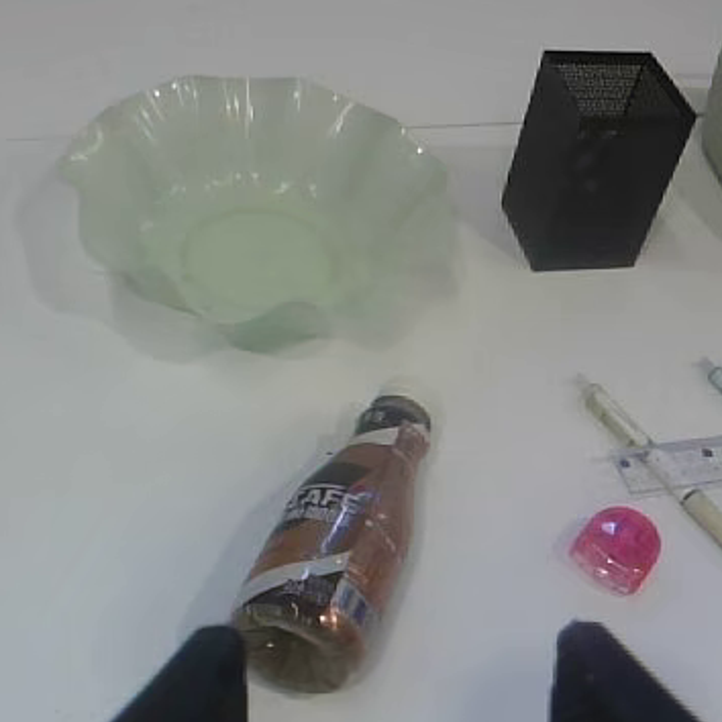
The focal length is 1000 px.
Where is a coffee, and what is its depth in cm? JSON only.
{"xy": [333, 549], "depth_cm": 40.4}
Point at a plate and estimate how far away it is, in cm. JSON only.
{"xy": [139, 151], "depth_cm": 58.5}
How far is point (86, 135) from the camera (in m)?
0.559
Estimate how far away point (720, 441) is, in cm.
55.0
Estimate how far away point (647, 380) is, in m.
0.582
